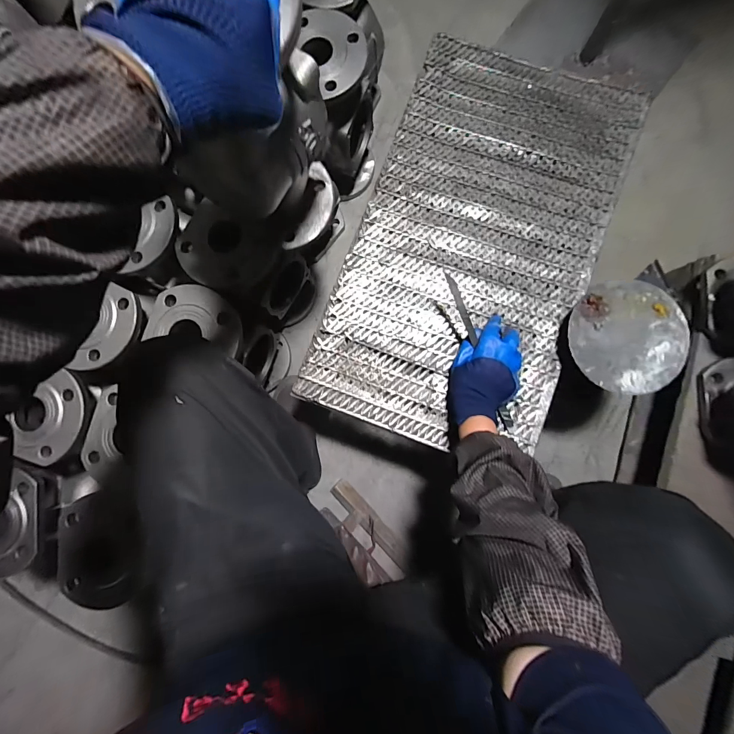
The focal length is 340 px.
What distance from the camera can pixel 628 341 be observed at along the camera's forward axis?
0.504 meters

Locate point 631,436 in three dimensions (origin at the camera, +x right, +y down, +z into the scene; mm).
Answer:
(543, 142, 706)

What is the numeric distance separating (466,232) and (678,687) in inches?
31.83

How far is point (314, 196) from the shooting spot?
517mm

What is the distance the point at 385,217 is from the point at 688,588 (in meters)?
0.587

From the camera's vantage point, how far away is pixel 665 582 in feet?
0.950

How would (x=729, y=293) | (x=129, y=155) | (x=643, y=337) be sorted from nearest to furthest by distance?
(x=129, y=155) → (x=643, y=337) → (x=729, y=293)

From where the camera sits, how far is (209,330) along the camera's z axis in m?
0.505

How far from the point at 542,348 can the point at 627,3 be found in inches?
28.85

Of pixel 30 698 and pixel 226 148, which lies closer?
pixel 226 148

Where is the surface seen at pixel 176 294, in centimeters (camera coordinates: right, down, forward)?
(-28.7, -10.9, 51.7)

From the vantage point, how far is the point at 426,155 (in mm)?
598

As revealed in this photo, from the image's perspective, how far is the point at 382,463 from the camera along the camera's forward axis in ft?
2.462

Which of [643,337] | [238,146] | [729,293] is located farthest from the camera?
[729,293]

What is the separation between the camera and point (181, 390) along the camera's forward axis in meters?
0.332

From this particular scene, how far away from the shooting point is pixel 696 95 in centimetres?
75.1

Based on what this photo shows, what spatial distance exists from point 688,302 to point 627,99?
1.227ft

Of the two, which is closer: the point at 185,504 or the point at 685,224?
the point at 185,504

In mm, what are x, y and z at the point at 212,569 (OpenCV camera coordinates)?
(-149, 195, 331)

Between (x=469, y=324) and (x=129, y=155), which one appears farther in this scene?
(x=469, y=324)

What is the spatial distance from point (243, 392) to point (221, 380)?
0.028 metres

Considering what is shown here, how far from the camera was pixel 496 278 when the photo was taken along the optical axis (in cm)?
57.6

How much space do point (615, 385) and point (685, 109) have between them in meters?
0.741
